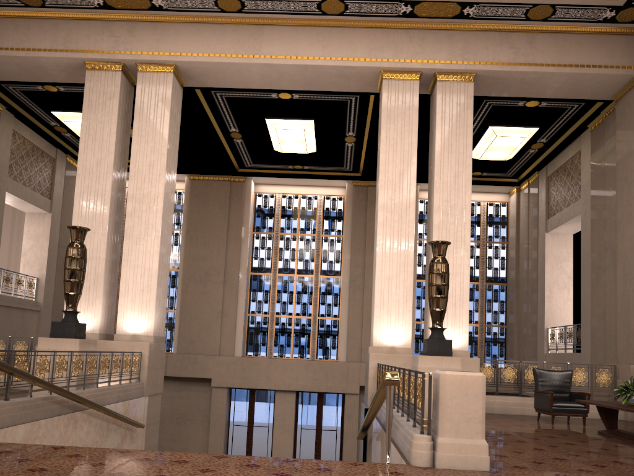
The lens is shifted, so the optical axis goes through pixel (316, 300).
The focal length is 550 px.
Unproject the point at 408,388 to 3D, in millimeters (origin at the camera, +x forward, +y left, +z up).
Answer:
(5647, -945, -906)

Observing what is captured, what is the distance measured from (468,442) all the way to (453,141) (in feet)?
23.6

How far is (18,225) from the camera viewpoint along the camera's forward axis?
1804cm

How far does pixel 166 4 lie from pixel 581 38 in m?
7.79

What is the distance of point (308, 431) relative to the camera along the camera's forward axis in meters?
16.6

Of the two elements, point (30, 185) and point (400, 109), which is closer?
point (400, 109)

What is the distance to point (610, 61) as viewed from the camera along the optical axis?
10.2 meters

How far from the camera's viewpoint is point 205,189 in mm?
17251

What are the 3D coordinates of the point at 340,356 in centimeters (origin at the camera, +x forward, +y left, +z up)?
(1671, -71, -170)

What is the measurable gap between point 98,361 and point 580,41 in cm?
1022

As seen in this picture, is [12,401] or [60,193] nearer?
[12,401]

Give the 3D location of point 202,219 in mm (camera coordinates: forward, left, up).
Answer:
(17163, 3594, 2545)

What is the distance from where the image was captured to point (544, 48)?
10249mm

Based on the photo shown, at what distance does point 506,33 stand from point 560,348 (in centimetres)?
814

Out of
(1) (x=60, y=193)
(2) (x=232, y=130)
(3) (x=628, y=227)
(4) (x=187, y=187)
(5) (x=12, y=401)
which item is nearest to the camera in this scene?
(5) (x=12, y=401)

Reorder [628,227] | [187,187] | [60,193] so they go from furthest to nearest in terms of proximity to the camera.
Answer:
[187,187] → [60,193] → [628,227]

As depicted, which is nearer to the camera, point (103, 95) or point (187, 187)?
point (103, 95)

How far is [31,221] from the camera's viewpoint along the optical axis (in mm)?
15314

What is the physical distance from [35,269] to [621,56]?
1488cm

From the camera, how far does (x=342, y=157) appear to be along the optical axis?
51.0ft

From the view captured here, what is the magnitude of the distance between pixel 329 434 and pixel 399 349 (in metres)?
7.46

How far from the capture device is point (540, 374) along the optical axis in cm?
884

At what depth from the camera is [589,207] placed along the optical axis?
1230cm
